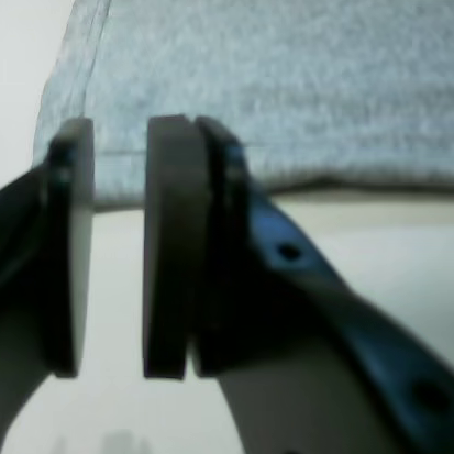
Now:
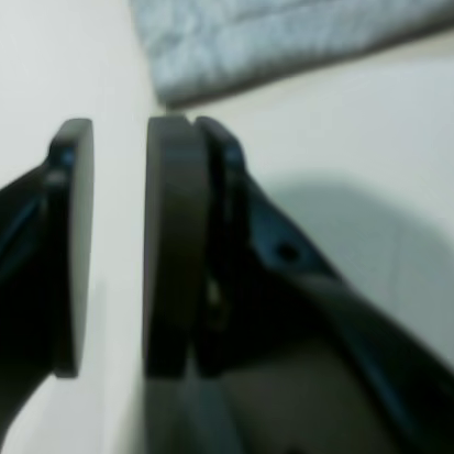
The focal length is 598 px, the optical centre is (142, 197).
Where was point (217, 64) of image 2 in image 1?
hidden
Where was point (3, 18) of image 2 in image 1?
out of view
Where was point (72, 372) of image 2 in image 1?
on the gripper
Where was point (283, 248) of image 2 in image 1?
on the gripper
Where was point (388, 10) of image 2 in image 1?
hidden
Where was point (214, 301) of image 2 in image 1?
on the gripper
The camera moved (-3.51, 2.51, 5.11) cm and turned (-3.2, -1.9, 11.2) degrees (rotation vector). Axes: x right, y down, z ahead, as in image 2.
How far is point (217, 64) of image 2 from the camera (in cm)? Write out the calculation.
Match in image 1: hidden, so can't triangulate
Depth by eye ≈ 16.5 cm
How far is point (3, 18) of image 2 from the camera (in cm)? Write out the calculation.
Match in image 1: out of view, so can't triangulate
Depth by eye ≈ 23.0 cm
